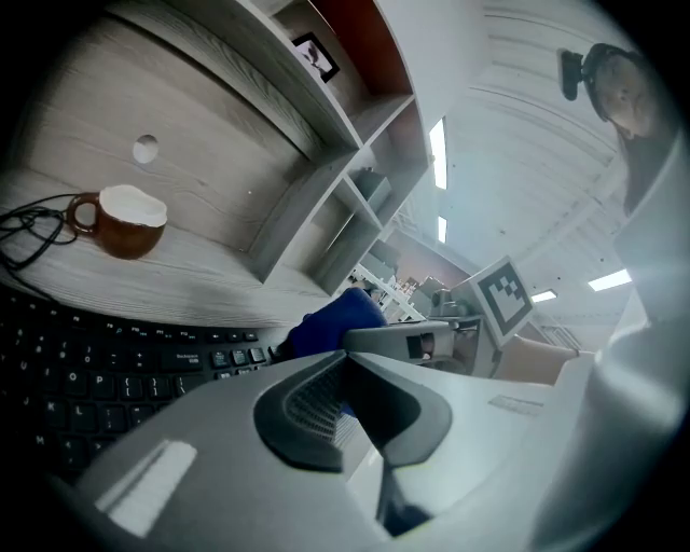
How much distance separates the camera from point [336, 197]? 47.7 centimeters.
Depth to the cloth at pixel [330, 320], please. 16.8 centimeters.
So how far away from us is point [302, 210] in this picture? 30.4 centimeters.
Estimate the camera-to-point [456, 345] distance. 12.5 centimeters.
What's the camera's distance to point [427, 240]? 489.0 centimeters.
